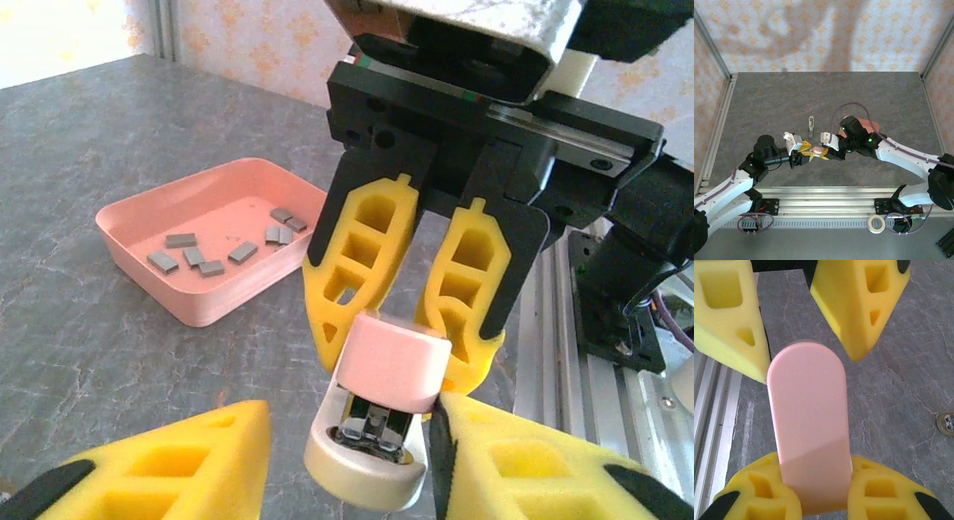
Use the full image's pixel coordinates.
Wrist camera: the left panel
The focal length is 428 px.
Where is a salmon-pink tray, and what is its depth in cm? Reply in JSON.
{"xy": [207, 297], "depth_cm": 29.4}
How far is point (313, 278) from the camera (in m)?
0.132
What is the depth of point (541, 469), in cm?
6.9
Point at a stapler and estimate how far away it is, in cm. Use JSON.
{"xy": [392, 368], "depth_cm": 9.7}
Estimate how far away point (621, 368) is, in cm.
36.0
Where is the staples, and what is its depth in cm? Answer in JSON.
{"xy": [197, 255], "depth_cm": 36.7}
